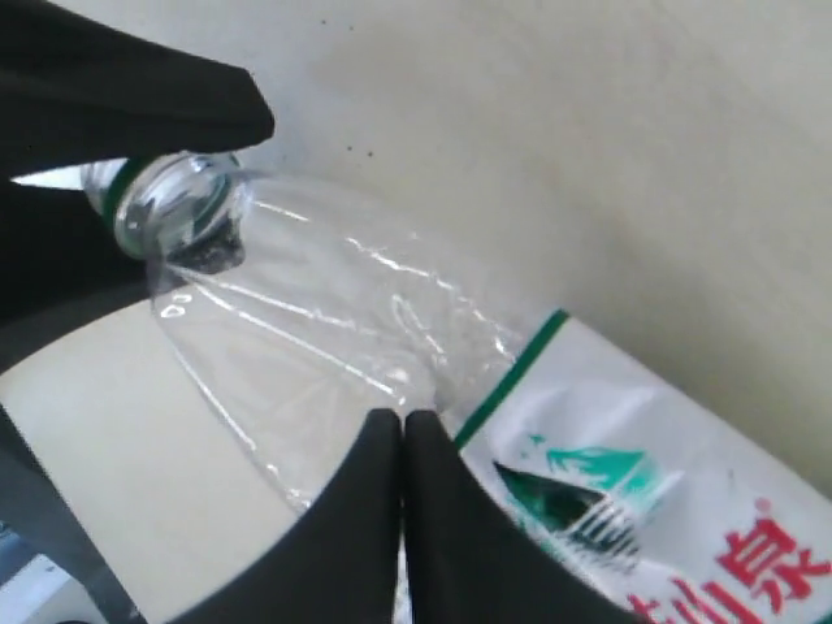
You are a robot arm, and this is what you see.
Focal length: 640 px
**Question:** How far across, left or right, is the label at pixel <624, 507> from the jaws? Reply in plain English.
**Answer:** The side offset from the fingertips to the label at pixel <624, 507> works out to 3.3 centimeters to the right.

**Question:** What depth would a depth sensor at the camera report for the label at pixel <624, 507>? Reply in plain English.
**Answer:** From the viewpoint of this photo, the label at pixel <624, 507> is 10.0 centimeters away.

